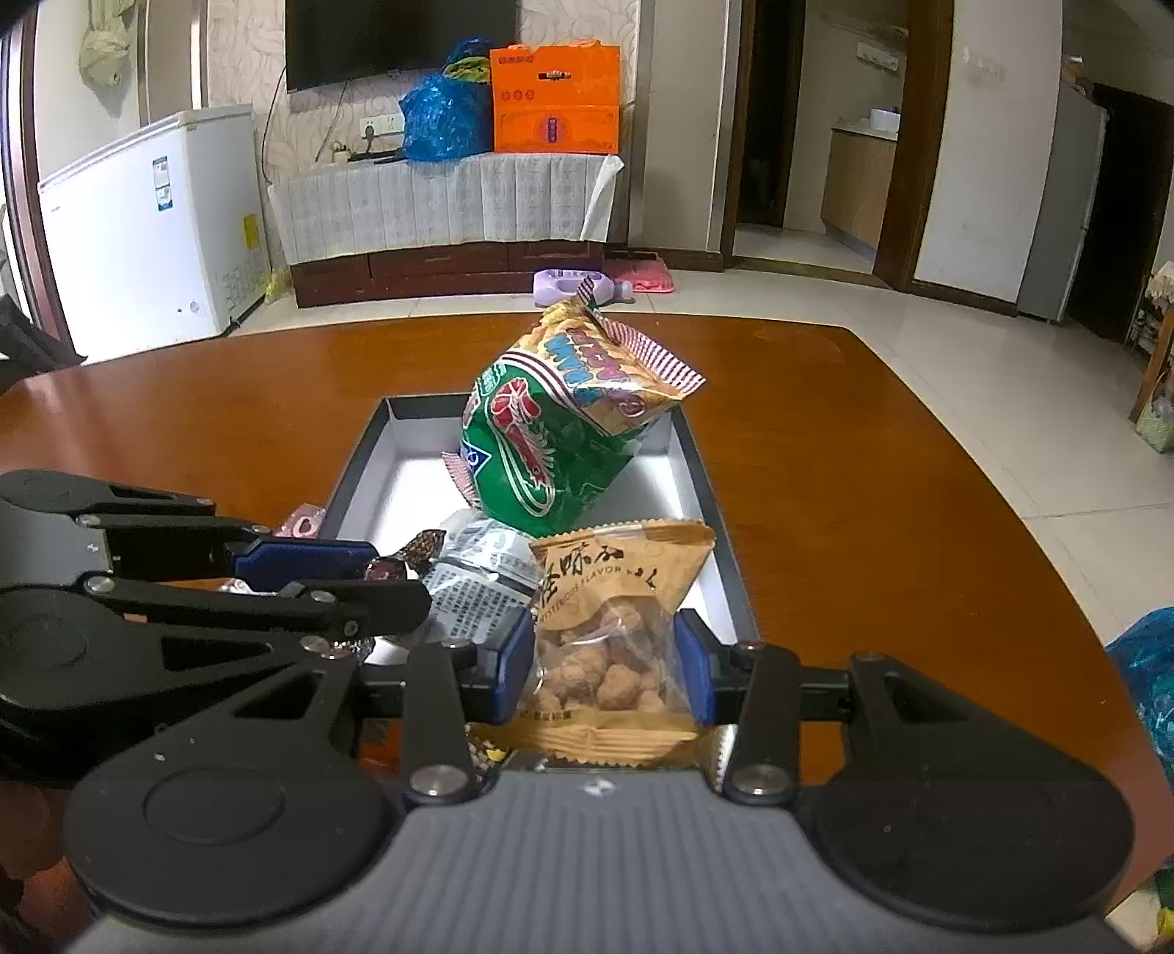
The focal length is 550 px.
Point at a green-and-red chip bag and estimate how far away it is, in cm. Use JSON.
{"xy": [560, 412], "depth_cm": 22.1}
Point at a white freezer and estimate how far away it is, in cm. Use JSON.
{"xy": [177, 173], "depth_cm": 117.7}
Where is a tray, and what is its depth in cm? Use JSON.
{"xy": [393, 492], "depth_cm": 29.0}
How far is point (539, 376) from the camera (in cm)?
22.3
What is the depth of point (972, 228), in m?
2.086
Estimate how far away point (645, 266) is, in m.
1.951
